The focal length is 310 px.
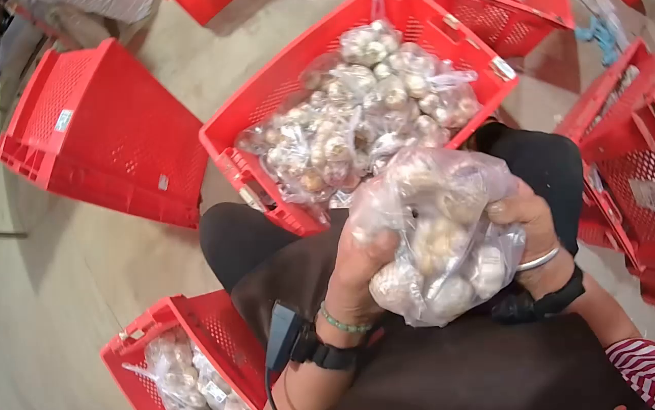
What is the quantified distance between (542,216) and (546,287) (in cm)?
9.0

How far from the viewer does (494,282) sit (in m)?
0.244

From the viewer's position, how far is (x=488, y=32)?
2.611 feet

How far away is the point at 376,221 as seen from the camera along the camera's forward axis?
242mm

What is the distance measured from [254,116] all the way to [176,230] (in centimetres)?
47.0

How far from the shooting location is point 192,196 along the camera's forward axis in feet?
2.878

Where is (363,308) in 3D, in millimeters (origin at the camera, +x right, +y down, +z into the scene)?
(33, 98, 283)

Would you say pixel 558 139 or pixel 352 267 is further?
pixel 558 139

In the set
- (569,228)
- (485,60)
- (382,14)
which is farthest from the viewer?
(382,14)

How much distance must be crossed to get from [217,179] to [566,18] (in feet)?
3.989

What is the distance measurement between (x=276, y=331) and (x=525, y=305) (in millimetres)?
259

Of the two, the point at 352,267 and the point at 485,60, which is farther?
the point at 485,60

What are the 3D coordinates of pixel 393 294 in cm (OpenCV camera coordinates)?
(5.2, 7.2, 24.0)

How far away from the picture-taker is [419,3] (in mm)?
609

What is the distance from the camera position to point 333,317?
0.937ft

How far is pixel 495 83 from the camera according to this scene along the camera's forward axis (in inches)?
23.24

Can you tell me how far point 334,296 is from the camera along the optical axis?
0.277 m

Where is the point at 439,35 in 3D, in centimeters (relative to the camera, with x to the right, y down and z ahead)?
(25.8, -40.2, 62.7)

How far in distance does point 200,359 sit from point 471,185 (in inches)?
31.21

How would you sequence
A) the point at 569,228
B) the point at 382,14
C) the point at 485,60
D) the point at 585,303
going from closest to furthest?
the point at 585,303 < the point at 569,228 < the point at 485,60 < the point at 382,14

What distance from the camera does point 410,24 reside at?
0.734 m

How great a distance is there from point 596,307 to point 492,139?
744 millimetres

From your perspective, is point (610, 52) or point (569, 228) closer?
point (569, 228)
